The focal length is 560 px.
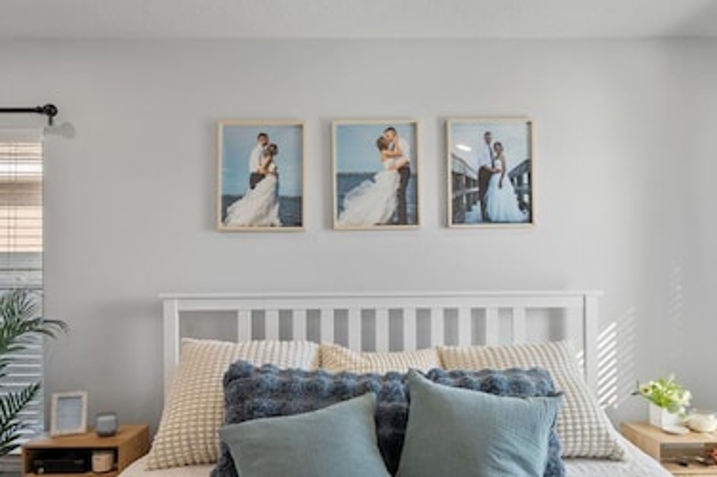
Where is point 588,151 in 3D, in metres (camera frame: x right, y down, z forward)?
(1.12, -0.42, 2.76)

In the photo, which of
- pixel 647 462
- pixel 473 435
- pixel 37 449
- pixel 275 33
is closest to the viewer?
pixel 473 435

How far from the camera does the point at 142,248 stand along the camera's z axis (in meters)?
2.72

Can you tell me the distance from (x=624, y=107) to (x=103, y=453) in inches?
114

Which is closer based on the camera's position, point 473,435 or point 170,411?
point 473,435

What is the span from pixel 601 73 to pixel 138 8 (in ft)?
7.12

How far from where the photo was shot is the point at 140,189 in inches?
108

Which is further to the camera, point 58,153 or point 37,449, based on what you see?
point 58,153

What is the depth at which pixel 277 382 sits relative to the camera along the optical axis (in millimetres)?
1815

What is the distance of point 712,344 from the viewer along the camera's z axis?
8.81 feet

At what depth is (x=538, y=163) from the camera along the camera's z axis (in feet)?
9.02

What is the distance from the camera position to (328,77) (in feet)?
9.13

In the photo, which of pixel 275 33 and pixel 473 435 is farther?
pixel 275 33

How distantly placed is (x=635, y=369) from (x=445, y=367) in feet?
3.81

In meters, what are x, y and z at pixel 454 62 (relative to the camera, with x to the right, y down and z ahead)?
(0.47, -0.85, 2.79)

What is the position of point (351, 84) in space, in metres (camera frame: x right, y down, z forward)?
(-0.03, -0.73, 2.78)

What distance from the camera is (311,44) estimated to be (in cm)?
279

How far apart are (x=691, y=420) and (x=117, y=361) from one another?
2655 millimetres

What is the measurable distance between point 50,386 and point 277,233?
4.35ft

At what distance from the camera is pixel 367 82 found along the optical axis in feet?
9.12

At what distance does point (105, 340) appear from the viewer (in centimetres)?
269

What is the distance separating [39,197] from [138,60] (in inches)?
32.4

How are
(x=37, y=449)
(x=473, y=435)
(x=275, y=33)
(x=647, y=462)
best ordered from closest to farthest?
(x=473, y=435)
(x=647, y=462)
(x=37, y=449)
(x=275, y=33)
